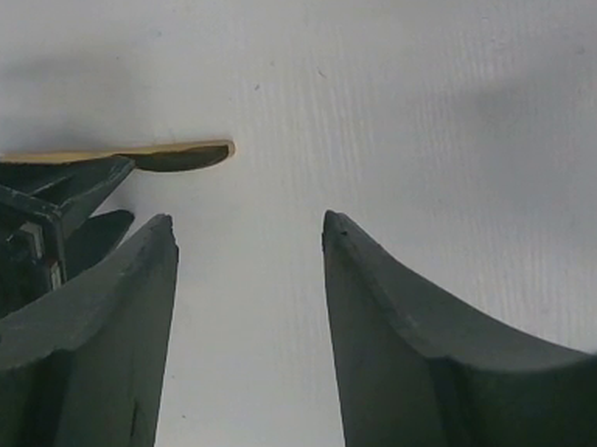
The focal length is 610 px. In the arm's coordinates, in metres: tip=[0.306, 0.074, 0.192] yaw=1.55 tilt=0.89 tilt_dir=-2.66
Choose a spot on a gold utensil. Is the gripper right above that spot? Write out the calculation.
Gold utensil: at (193, 155)
Spot straight below the gripper: (435, 146)
Error right in the picture ≈ -0.148 m
Error up in the picture ≈ -0.015 m
Picture right, in the arm's axes = (cos(yaw), sin(yaw)) = (cos(1.55), sin(1.55)) = (0.021, 1.000)
Picture up, in the arm's axes = (-sin(yaw), cos(yaw)) = (-1.000, 0.021)
Move = error right × picture right + error up × picture up = -0.148 × (0.021, 1.000) + (-0.015) × (-1.000, 0.021) = (0.012, -0.148) m
Goal = tip + move = (0.306, 0.074) + (0.012, -0.148) = (0.318, -0.074) m
Distance to move = √(0.012² + (-0.148)²) = 0.148 m
Lined up (within 0.02 m)? 0.148 ≥ 0.02, so no
